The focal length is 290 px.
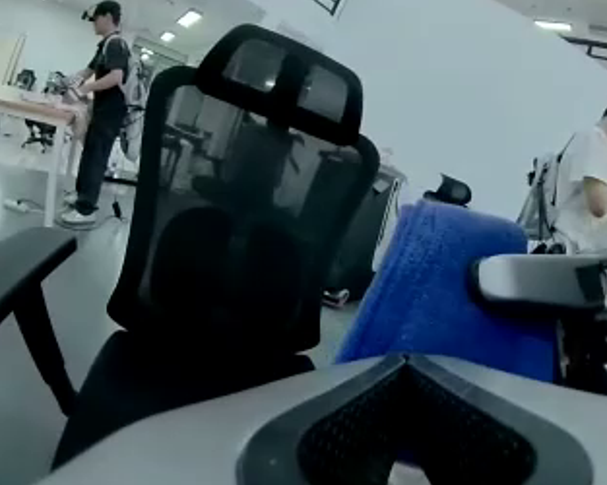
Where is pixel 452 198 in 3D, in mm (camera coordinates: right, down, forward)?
(1040, -306, 1859)

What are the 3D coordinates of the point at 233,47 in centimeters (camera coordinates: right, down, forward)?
(-15.6, -36.9, 52.0)

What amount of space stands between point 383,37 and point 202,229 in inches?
127.63

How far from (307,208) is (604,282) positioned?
23.94 inches

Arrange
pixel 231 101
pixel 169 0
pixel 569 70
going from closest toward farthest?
pixel 231 101 → pixel 569 70 → pixel 169 0

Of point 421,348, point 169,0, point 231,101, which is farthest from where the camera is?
point 169,0

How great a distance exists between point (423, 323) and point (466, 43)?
286.4 centimetres

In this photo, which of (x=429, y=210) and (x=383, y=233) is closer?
(x=429, y=210)

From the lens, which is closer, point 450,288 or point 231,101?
point 450,288

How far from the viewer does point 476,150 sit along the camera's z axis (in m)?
1.899

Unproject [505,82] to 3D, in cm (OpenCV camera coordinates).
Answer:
(149.2, -126.4, 169.2)

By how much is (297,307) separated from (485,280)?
627 mm

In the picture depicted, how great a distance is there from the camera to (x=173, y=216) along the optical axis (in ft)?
1.908

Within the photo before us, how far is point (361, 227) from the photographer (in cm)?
196.4

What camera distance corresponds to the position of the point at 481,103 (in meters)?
1.851

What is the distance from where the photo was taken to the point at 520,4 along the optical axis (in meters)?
4.191

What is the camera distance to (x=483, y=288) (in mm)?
122

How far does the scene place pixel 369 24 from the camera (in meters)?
2.914

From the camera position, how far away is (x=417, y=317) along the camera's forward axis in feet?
0.438

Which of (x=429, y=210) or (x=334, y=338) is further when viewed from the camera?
(x=334, y=338)

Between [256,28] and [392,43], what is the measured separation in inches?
112.76

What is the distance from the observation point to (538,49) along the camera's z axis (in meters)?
1.455

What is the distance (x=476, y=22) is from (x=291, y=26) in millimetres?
2246
